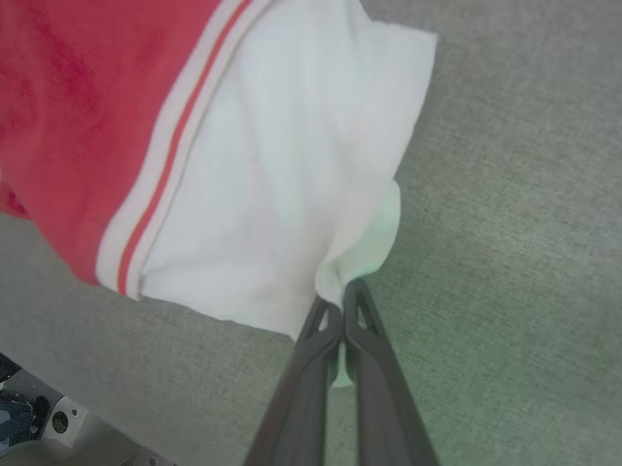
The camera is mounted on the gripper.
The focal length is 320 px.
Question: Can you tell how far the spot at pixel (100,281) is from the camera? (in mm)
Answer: 128 mm

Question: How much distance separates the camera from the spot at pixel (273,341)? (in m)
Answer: 0.136 m

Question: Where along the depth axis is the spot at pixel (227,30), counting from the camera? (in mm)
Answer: 109 mm

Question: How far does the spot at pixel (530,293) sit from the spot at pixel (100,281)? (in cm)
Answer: 16.2 cm

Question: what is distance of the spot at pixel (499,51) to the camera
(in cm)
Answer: 11.0 cm

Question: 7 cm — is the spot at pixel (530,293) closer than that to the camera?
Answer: nope

